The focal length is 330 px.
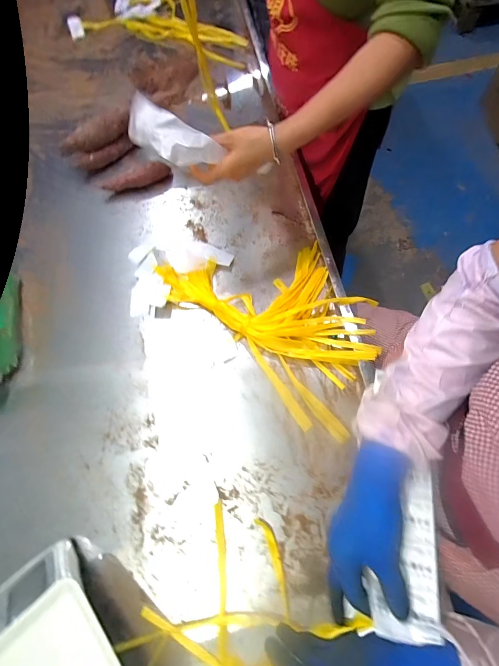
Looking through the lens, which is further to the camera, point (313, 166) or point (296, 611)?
point (313, 166)

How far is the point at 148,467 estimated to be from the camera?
563mm

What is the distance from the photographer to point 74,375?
0.625 meters

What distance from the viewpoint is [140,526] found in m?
0.530

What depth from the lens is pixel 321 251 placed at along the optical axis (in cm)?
67.4

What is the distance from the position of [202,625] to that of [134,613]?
0.106m

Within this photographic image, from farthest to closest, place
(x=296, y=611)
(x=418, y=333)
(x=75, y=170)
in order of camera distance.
(x=75, y=170), (x=296, y=611), (x=418, y=333)

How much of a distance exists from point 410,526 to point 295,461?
0.226 metres

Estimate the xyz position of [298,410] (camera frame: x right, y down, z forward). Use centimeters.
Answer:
(8.4, 13.3, 57.3)

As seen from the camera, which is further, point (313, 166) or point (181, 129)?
point (313, 166)

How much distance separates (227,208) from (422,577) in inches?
27.63

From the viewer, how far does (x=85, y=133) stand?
0.743 m

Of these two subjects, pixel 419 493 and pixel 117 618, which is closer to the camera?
pixel 419 493

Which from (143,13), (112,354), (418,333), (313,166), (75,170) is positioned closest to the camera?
(418,333)

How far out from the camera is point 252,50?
89.0cm

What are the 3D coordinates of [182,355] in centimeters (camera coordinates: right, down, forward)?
(-12.9, 4.4, 63.8)

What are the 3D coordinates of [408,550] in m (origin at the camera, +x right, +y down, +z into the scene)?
(0.163, 0.224, 0.341)

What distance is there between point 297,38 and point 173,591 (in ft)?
3.096

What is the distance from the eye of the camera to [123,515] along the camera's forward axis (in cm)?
53.7

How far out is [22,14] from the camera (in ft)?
3.263

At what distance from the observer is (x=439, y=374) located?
0.327m

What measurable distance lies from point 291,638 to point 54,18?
1577 millimetres

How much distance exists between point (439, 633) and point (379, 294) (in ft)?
4.570
